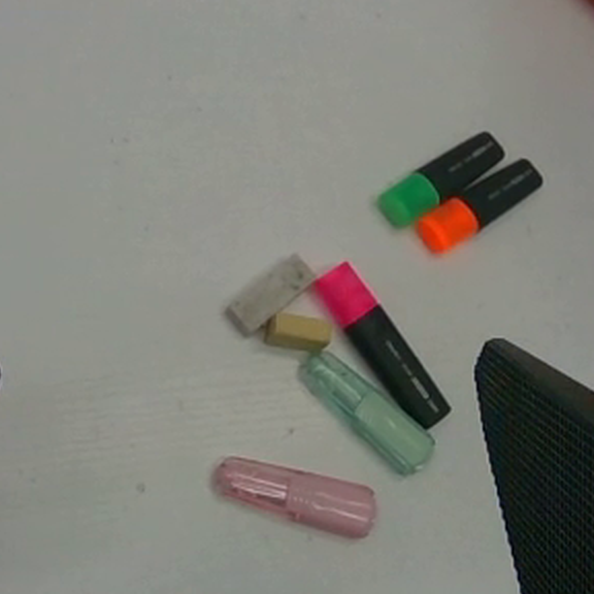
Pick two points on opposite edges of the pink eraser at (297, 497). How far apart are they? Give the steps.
True size ≈ 8.7 cm
Edges: (212, 477), (374, 516)
Apparent size = √((374 - 212)² + (516 - 477)²) = 167 px
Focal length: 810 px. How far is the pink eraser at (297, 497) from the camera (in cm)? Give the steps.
Depth = focal length · true size / apparent size = 810 · 8.7 / 167 = 42.2 cm
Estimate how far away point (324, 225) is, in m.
0.492
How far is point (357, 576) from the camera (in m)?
0.414
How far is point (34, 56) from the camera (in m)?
0.482
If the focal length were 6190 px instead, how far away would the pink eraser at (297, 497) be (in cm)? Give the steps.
Depth = focal length · true size / apparent size = 6190 · 8.7 / 167 = 322.5 cm
